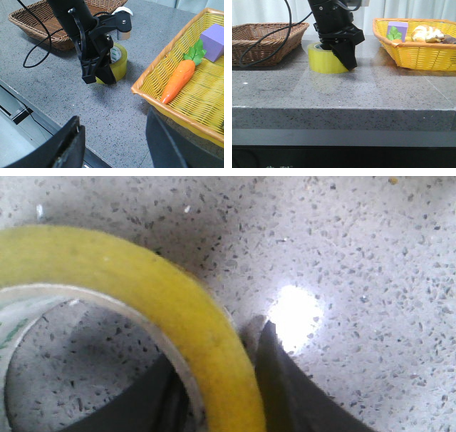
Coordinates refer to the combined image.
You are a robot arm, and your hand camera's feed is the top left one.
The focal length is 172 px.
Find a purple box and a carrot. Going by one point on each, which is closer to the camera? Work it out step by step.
Purple box: at (213, 36), depth ≈ 41.3 cm
Carrot: at (178, 78), depth ≈ 36.9 cm
Compare the depths: 36.9 < 41.3
Closer to the camera: carrot
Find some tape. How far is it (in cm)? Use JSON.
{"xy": [121, 64], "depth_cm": 38.6}
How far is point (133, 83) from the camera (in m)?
0.41
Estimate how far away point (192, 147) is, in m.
0.07
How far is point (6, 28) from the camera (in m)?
0.60
